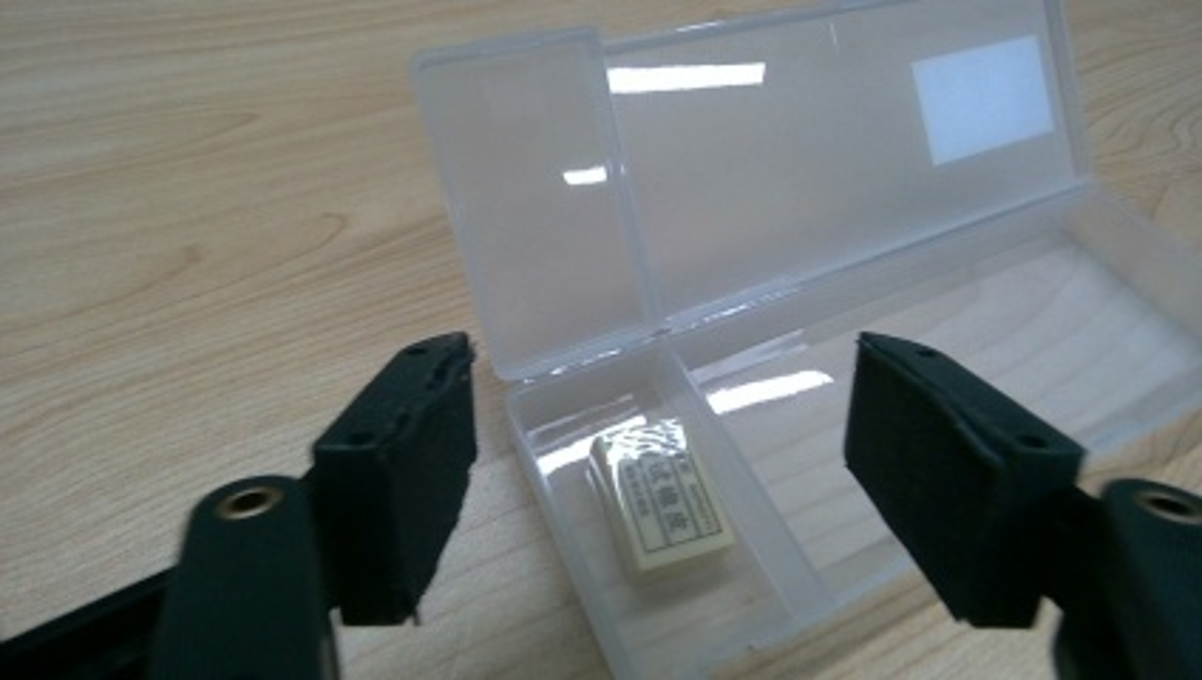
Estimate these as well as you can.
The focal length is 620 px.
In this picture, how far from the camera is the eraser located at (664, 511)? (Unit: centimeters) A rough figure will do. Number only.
14

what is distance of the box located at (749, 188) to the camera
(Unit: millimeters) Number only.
162

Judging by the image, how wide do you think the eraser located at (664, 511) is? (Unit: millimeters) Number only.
25

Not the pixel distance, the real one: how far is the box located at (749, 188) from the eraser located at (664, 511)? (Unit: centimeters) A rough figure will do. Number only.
9

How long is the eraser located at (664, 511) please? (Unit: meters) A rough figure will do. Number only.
0.04

